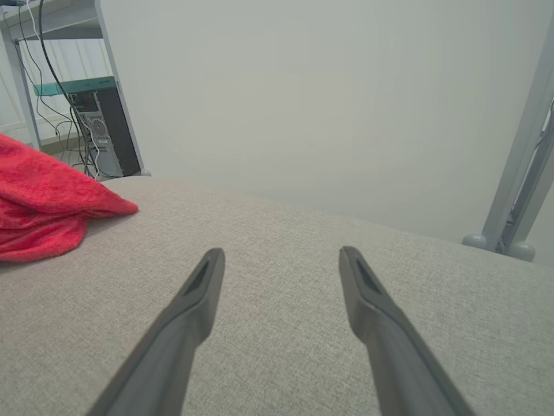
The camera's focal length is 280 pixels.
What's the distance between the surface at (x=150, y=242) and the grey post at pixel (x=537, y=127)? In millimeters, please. Approximately 552 mm.
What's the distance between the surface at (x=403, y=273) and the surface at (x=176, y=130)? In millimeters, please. Approximately 743 mm.
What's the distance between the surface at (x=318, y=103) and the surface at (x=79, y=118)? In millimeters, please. Approximately 1493 mm.
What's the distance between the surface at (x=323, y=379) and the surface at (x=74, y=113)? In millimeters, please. Approximately 1848 mm.
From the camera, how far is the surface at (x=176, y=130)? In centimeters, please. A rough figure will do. Approximately 81 cm.
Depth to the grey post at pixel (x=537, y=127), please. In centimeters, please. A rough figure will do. Approximately 42 cm.
